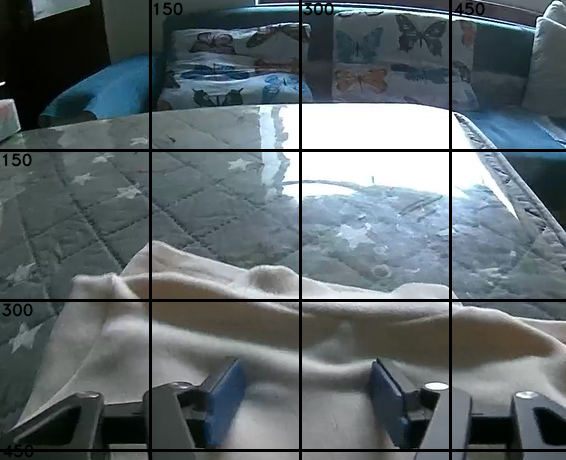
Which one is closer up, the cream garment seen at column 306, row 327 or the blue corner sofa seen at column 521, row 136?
The cream garment.

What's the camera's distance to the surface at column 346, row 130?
About 43.6 cm.

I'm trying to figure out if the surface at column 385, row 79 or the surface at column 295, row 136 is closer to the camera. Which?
The surface at column 295, row 136.

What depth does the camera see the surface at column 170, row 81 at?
About 161.1 cm.

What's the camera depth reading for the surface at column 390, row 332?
About 15.5 cm.

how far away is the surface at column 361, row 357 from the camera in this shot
About 15.3 cm.

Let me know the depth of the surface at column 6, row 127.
About 53.0 cm.

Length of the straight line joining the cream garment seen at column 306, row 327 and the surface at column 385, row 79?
About 161.9 cm.

